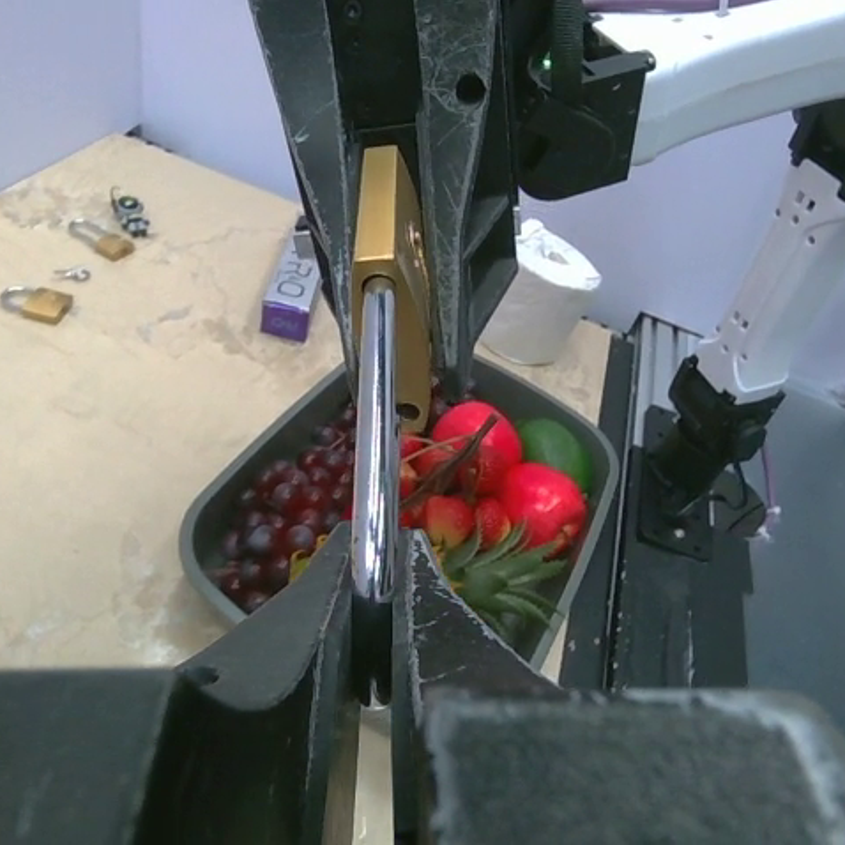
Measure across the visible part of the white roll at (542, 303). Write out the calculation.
Physical size ≈ 14.1 cm
Endpoints: (521, 362), (565, 241)
Size in pixels = √((565 − 521)² + (362 − 241)²) = 129 px
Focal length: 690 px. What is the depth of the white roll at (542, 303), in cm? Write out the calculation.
Distance = focal length × physical size / size in pixels = 690 × 14.1 / 129 = 75.4 cm
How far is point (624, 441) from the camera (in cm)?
73.7
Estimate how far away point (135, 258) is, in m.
0.728
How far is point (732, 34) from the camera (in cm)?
32.5
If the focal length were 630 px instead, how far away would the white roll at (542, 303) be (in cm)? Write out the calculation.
Distance = focal length × physical size / size in pixels = 630 × 14.1 / 129 = 68.9 cm
